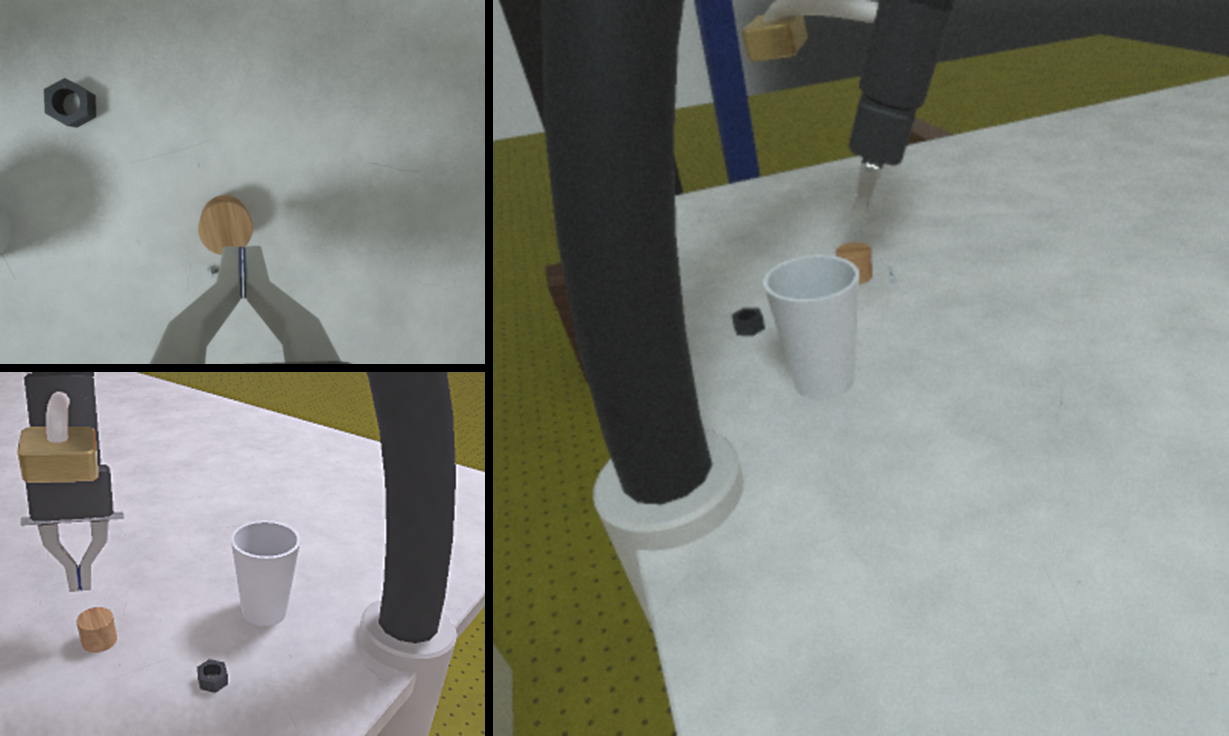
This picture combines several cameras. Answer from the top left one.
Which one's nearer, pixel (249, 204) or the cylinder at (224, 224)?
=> That's the cylinder at (224, 224).
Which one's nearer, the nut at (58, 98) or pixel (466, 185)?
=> That's the nut at (58, 98).
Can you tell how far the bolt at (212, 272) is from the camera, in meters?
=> I'd estimate 0.206 m.
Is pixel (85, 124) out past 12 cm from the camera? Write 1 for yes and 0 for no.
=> 1
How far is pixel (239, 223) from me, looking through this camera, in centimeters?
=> Looks like 17.9 cm.
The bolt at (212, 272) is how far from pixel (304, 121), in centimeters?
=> I get 12.8 cm.
